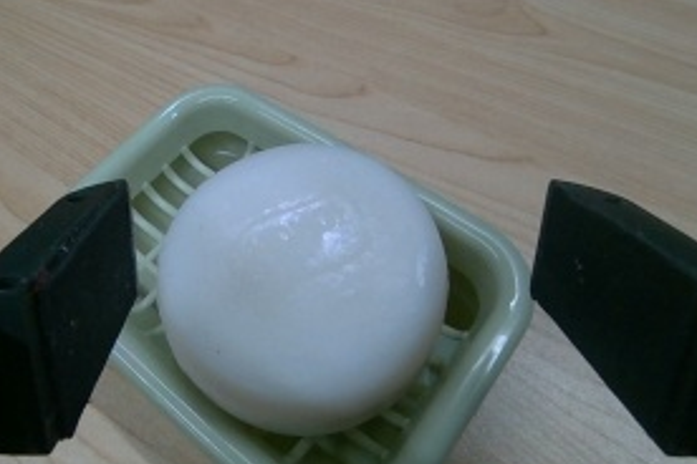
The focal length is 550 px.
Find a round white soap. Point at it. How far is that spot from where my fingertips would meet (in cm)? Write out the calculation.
Where the fingertips would meet: pixel (332, 236), depth ≈ 11.2 cm
Round white soap: pixel (304, 286), depth ≈ 11.4 cm
Forward = object depth - fingertip depth = 11.4 - 11.2 = 0.2 cm
Right of the fingertips ≈ -0.6 cm
Down from the fingertips ≈ 1.1 cm
Total distance = √(forward² + right² + down²) = √(0.2² + (-0.6)² + 1.1²) = 1.3 cm
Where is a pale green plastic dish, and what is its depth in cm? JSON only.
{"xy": [220, 124], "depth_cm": 17.8}
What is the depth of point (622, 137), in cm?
18.7
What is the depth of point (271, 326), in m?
0.111
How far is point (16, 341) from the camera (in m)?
0.066
